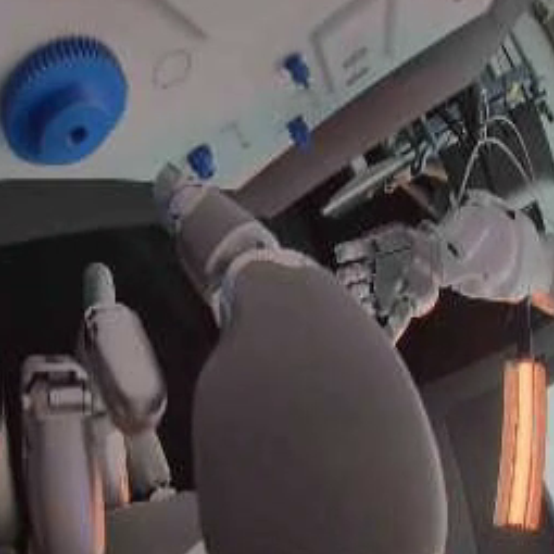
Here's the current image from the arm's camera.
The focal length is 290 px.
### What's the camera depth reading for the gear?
89 millimetres

